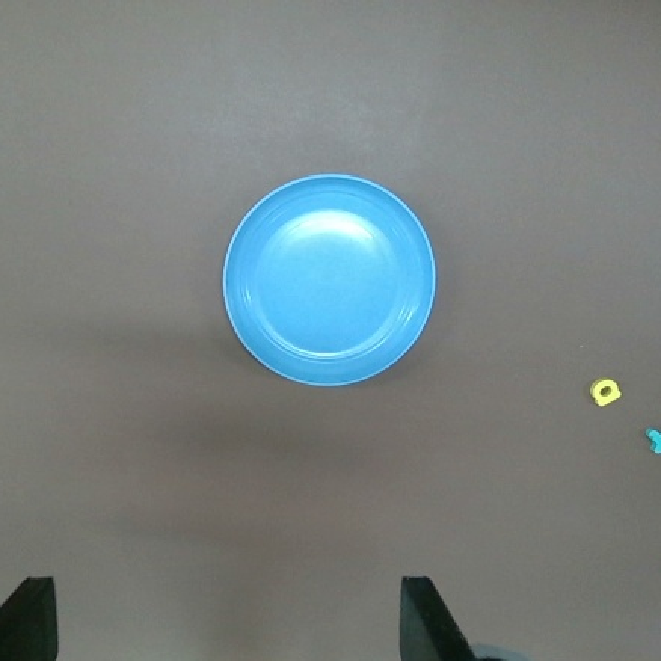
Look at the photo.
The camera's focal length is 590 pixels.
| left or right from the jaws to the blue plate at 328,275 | right |
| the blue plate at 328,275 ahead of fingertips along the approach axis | 40.9 centimeters |
